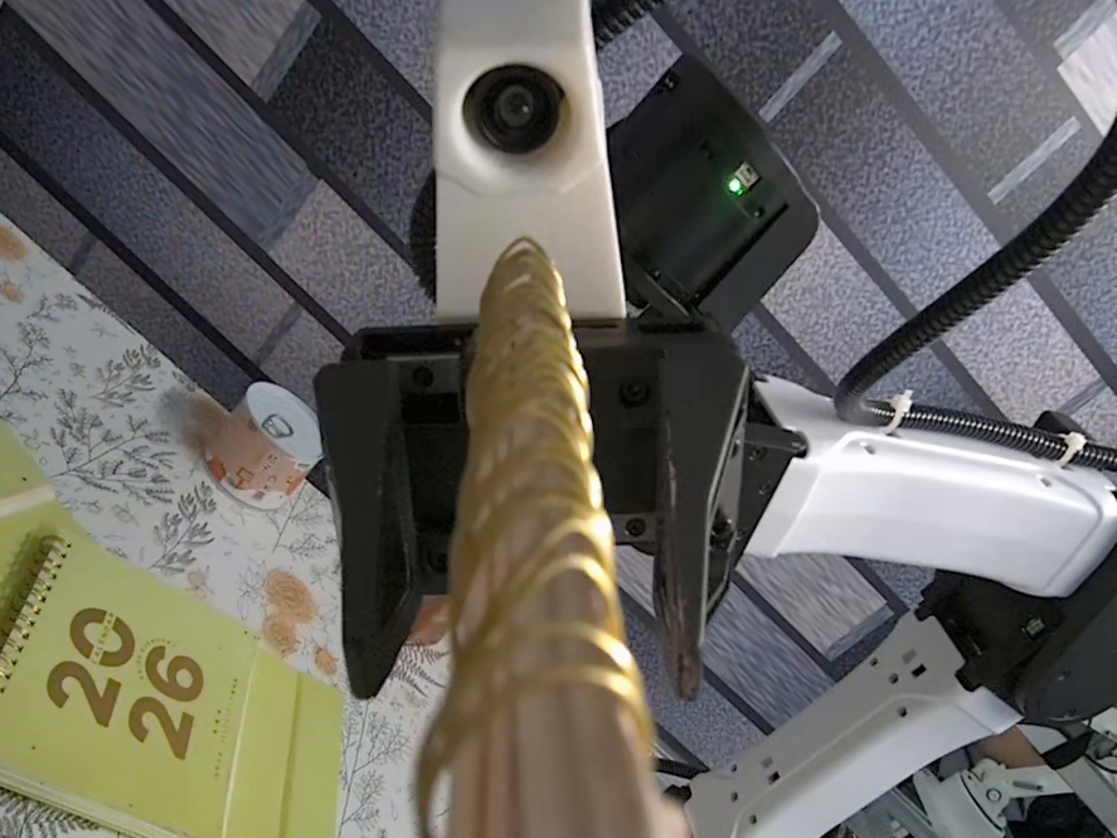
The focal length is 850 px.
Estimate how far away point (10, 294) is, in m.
0.624
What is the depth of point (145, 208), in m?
0.737
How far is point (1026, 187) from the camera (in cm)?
66.1
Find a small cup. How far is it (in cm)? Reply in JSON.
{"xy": [267, 439], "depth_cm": 63.7}
